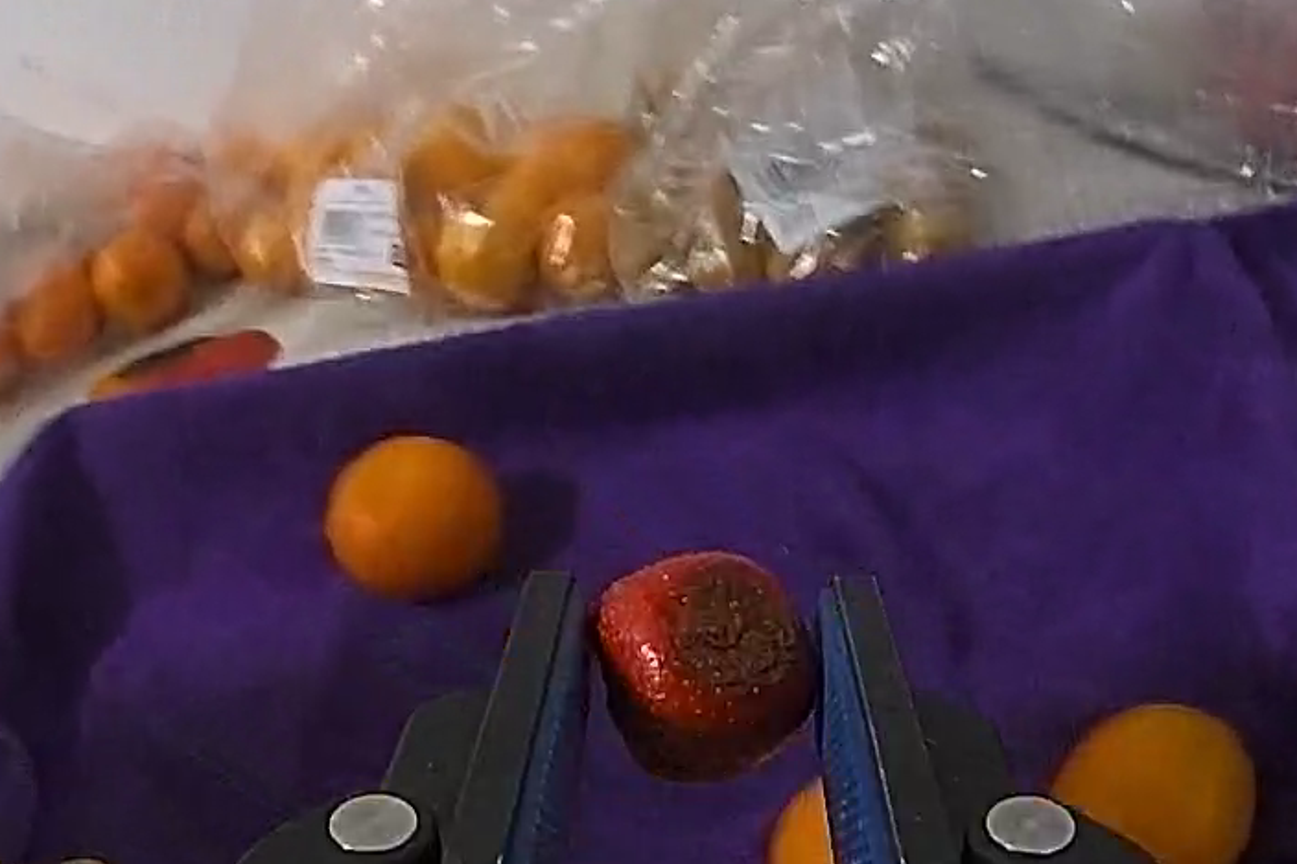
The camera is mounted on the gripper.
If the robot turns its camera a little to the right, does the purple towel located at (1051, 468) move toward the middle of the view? yes
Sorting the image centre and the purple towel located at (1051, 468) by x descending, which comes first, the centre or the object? the object
